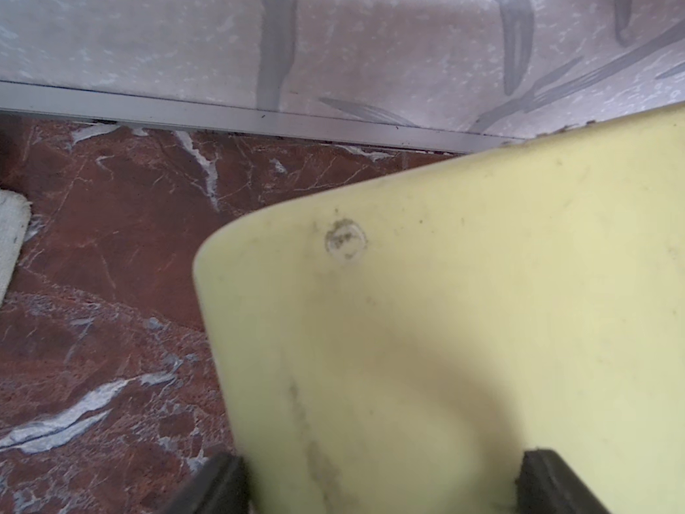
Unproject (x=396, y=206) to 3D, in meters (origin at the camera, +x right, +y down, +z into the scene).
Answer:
(0.013, -0.012, 0.105)

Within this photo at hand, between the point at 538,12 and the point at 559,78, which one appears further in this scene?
the point at 559,78

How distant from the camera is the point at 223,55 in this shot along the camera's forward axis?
0.32 meters

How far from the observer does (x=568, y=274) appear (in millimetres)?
113

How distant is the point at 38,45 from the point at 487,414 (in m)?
0.36

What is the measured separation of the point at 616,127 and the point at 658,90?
0.35 metres

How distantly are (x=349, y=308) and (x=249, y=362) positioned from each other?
2.3cm

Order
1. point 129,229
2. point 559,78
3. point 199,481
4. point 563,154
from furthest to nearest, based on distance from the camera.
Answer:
point 559,78 > point 129,229 > point 563,154 > point 199,481

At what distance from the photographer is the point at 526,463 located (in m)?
0.09

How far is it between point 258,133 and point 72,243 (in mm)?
152

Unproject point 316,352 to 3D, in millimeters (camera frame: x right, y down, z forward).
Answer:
(-5, 18, 94)

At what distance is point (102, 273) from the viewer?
305 mm

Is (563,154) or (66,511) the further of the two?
(66,511)

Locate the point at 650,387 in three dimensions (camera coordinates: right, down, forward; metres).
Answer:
(0.082, 0.032, 0.112)

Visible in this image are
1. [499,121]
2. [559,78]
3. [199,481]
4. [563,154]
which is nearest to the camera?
[199,481]

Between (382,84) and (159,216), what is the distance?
198 mm

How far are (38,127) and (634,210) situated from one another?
1.184 feet

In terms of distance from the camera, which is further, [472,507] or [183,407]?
[183,407]

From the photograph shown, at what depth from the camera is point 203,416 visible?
11.75 inches

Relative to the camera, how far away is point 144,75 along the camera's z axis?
34.0 centimetres

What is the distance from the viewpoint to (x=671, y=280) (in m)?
0.12

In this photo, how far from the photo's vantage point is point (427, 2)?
282mm

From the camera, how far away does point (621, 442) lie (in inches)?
4.19
